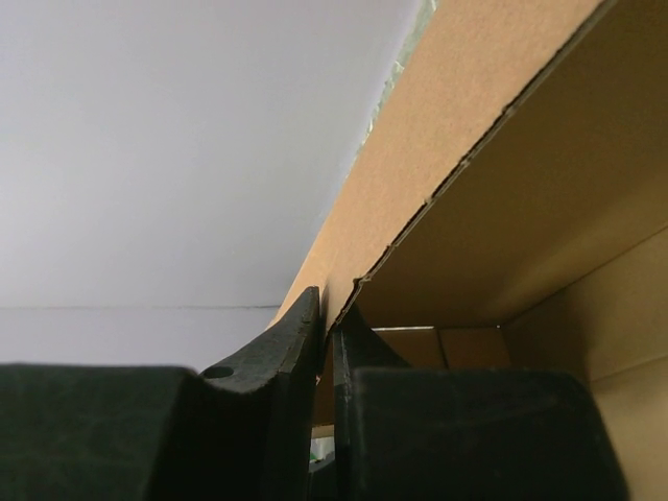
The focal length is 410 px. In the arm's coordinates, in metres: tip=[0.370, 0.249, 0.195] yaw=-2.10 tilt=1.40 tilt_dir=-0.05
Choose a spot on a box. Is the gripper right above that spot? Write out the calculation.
Box: at (529, 261)
Going straight down, the gripper lands at: (660, 307)
Gap right in the image ≈ -0.022 m
Gap up in the image ≈ 0.024 m
Image right, in the arm's axes = (cos(yaw), sin(yaw)) = (cos(-2.10), sin(-2.10)) = (-0.505, -0.863)
Image up, in the arm's axes = (-sin(yaw), cos(yaw)) = (0.863, -0.505)
Move = gap right × image right + gap up × image up = -0.022 × (-0.505, -0.863) + 0.024 × (0.863, -0.505) = (0.032, 0.007) m
Goal = tip + move = (0.370, 0.249) + (0.032, 0.007) = (0.402, 0.256) m
Distance to move = √(0.032² + 0.007²) = 0.033 m
Lined up (within 0.02 m)? 0.033 ≥ 0.02, so no
